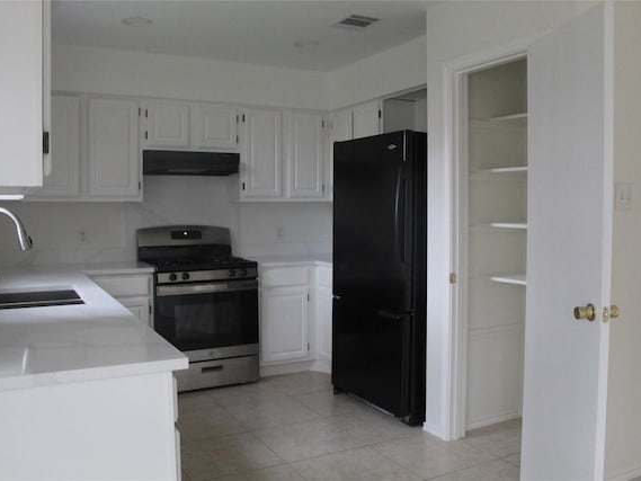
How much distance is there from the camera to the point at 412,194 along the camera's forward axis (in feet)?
11.8

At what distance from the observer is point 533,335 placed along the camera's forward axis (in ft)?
8.98

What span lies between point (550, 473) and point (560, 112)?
150cm

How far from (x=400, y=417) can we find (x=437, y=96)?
6.06 ft

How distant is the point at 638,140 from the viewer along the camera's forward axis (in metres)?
2.83

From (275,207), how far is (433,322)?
2131 millimetres

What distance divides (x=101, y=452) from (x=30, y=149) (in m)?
0.86

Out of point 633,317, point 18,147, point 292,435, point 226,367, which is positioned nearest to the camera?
point 18,147

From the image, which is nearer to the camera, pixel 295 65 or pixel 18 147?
pixel 18 147

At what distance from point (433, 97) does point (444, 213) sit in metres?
0.65

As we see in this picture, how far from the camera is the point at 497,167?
3743 millimetres

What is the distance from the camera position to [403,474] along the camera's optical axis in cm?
304

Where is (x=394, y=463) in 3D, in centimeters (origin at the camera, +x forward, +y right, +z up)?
(317, 37, -112)

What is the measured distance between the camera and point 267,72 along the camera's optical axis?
4.88 m

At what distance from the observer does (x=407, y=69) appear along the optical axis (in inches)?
166

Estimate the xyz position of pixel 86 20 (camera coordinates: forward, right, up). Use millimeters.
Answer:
(3699, -1368, 1283)

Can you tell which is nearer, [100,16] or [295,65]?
[100,16]

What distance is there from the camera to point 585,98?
7.89 ft

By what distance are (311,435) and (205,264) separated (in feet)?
4.91

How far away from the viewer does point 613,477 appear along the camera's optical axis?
2.88m

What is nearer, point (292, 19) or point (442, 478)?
point (442, 478)

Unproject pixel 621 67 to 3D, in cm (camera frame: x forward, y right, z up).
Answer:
(274, 130, 75)

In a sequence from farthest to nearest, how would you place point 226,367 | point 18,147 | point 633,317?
point 226,367, point 633,317, point 18,147
